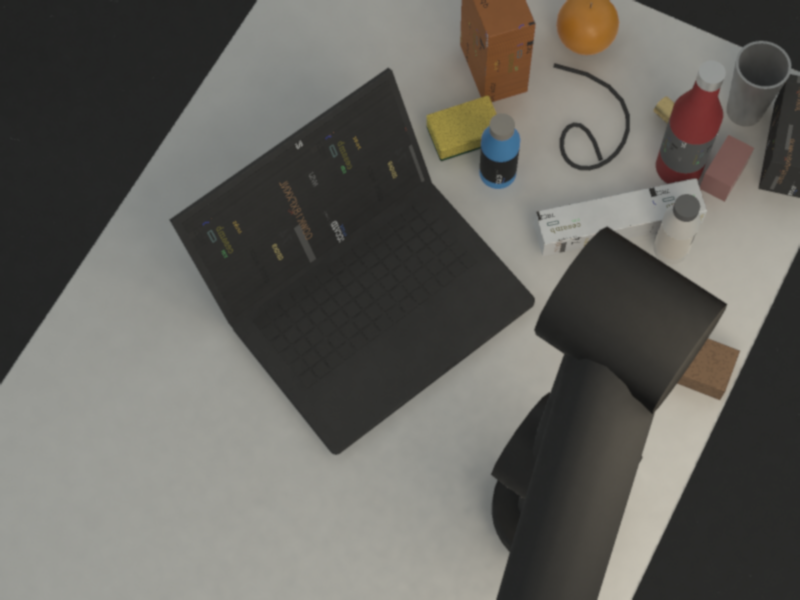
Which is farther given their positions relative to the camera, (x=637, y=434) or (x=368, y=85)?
(x=368, y=85)

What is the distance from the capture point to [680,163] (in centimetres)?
174.5

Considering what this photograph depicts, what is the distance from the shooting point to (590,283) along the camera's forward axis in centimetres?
111.9

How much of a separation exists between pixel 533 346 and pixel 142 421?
47.8 cm

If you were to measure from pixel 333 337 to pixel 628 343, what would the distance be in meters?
0.665

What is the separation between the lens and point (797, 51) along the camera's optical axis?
9.013 feet

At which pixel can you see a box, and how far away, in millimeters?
(611, 212), 1751 millimeters

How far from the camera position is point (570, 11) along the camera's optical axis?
1.822 m

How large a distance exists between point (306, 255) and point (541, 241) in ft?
0.948

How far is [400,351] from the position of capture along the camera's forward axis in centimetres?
171.6

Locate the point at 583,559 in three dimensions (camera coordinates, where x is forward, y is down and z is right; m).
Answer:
(1.171, 0.213, 0.151)

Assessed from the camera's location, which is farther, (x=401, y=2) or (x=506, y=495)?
(x=401, y=2)

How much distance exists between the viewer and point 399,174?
69.21 inches

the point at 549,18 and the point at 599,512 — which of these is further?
the point at 549,18

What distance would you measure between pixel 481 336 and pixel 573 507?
57.6 centimetres

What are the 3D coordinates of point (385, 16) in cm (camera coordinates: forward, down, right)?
(190.5, -37.8, -1.9)

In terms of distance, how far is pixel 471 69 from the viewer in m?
1.860

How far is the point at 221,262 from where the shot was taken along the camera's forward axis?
166.6cm
